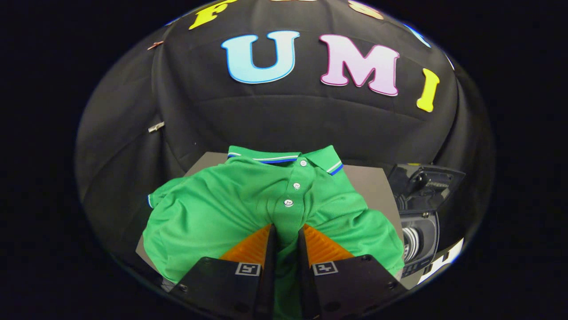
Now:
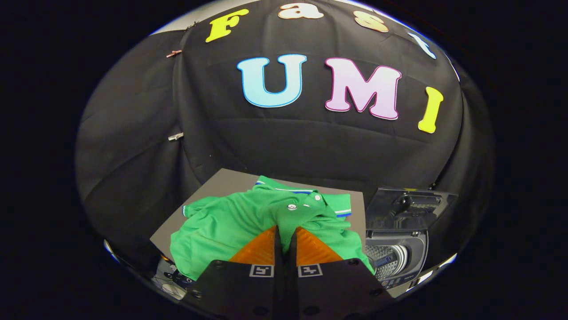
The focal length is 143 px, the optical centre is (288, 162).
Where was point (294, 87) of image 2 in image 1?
[286, 61]
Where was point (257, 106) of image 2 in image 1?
[244, 83]
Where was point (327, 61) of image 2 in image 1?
[322, 37]
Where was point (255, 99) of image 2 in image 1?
[242, 75]
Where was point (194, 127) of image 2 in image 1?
[175, 114]
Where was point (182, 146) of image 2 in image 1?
[163, 136]
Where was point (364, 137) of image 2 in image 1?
[364, 113]
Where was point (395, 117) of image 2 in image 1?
[394, 93]
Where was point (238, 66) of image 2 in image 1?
[223, 44]
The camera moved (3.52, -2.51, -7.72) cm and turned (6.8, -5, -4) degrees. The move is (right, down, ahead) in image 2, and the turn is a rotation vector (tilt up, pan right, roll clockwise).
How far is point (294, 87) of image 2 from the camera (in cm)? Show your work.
Match in image 1: (286, 61)
Lens distortion: too large to triangulate
Depth by eye ≈ 56.2 cm
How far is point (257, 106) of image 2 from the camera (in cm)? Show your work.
Match in image 1: (244, 83)
Lens distortion: too large to triangulate
Depth by eye ≈ 64.3 cm
